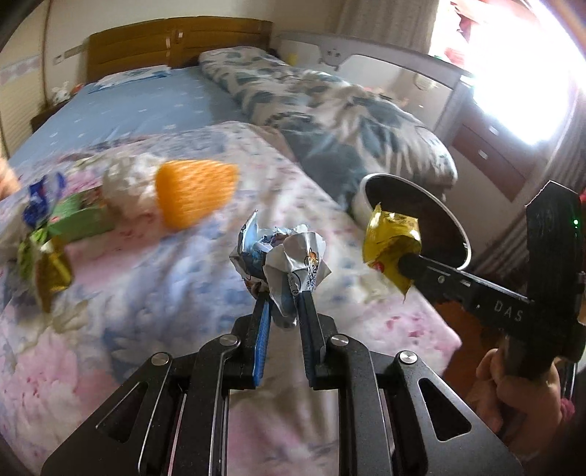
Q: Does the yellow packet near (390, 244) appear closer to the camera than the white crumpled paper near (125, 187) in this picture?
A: Yes.
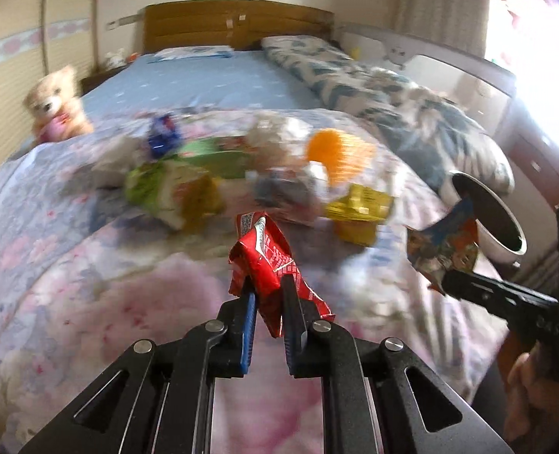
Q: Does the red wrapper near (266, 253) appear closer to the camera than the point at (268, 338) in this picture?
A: Yes.
